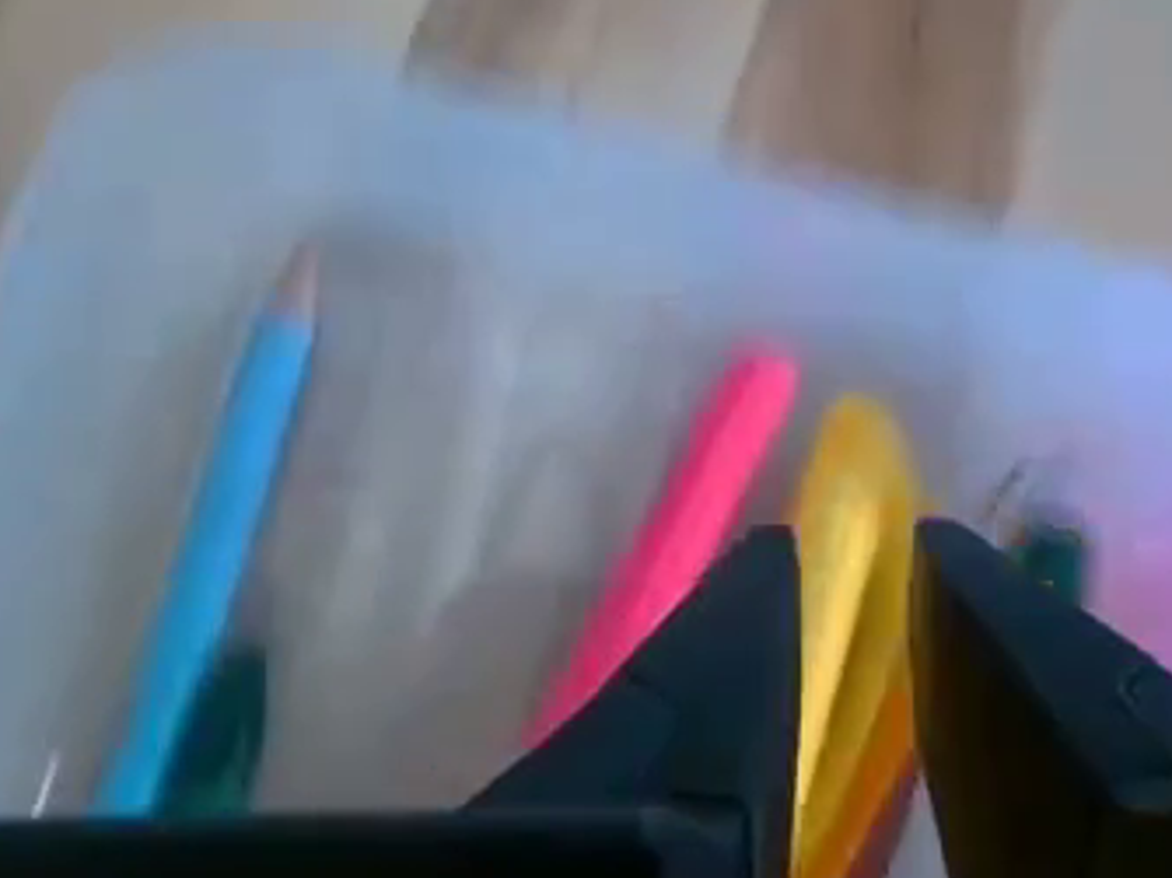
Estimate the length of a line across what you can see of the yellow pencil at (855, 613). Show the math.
Actual size ≈ 5.7 cm
Opposite edges: (849, 877), (861, 398)
Apparent size = √((861 − 849)² + (877 − 398)²) = 479 px
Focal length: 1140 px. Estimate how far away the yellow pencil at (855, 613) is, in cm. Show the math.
Depth = focal length × actual size ÷ apparent size = 1140 × 5.7 ÷ 479 = 13.6 cm
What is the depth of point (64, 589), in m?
0.13
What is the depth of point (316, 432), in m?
0.14
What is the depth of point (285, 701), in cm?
13.1
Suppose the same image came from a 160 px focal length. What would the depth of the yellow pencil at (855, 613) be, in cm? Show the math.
Depth = focal length × actual size ÷ apparent size = 160 × 5.7 ÷ 479 = 1.9 cm
